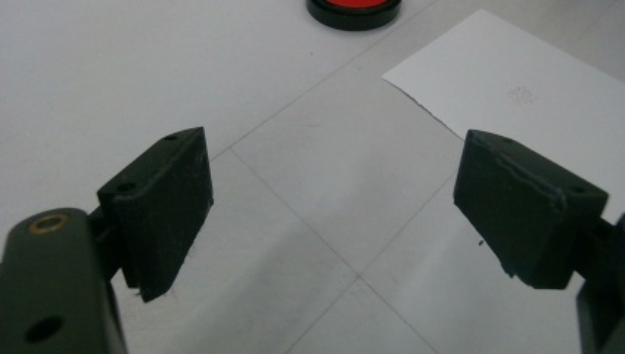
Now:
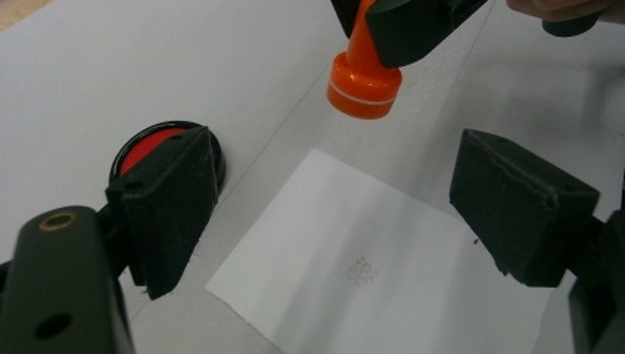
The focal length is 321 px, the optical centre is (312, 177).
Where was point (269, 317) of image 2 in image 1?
[436, 107]
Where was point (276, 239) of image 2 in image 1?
[444, 61]
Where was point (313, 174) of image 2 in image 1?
[479, 26]
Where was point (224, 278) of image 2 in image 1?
[398, 75]
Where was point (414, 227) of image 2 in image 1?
[574, 79]
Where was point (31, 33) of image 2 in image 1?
out of view
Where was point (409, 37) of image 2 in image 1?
moved
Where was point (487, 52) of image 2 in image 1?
out of view
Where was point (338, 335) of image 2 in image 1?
[498, 131]
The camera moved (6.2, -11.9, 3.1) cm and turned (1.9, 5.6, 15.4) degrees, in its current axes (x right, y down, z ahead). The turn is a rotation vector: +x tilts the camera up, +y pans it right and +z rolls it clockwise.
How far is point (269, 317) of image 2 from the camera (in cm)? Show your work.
Same point in image 1: (436, 107)
Lens distortion: small
Without the rotation = (436, 107) rotated by (-1.9, -5.6, -15.4) degrees = (380, 95)
Parallax in y = 95 - 317 = -222 px
Pixels from centre = 95 - 177 = -82 px
Depth = (focal length × move down - pixels from centre × move ahead) / parallax = (321 × (-11.9) - (-82) × 3.1) / (-222) = (-3819.9 - (-254.2)) / (-222) = -3565.7 / (-222) = 16.1 cm
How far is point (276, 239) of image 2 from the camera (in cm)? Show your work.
Same point in image 1: (444, 61)
Lens distortion: small
Without the rotation = (444, 61) rotated by (-1.9, -5.6, -15.4) degrees = (375, 51)
Parallax in y = 51 - 239 = -188 px
Pixels from centre = 51 - 177 = -126 px
Depth = (focal length × move down - pixels from centre × move ahead) / parallax = (321 × (-11.9) - (-126) × 3.1) / (-188) = (-3819.9 - (-390.6)) / (-188) = -3429.3 / (-188) = 18.2 cm
